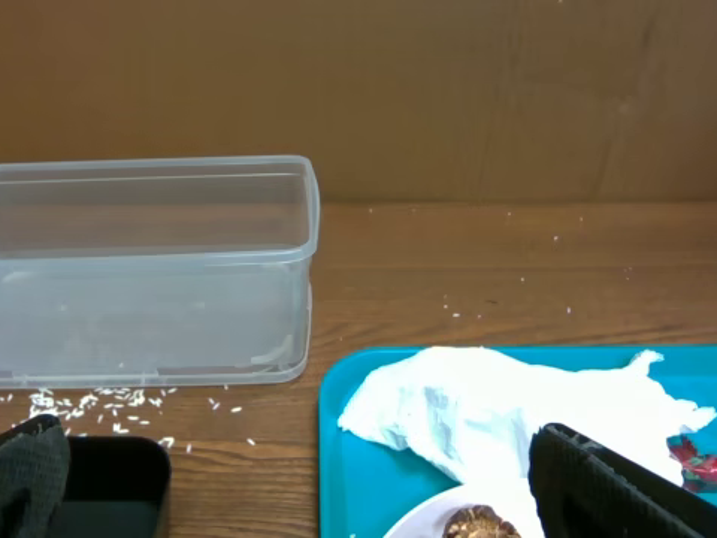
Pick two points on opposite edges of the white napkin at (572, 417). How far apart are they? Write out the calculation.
True span ~ 20.3 cm
Edges: (344, 413), (710, 420)
Apparent span = sqrt((710 - 344)**2 + (420 - 413)**2) = 366 px
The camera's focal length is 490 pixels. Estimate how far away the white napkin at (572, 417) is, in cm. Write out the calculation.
Depth = focal length * true span / apparent span = 490 * 20.3 / 366 = 27.2 cm
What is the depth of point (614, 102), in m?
0.535
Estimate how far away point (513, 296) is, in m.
0.423
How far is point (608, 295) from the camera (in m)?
0.420
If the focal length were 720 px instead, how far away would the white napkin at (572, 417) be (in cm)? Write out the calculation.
Depth = focal length * true span / apparent span = 720 * 20.3 / 366 = 39.9 cm
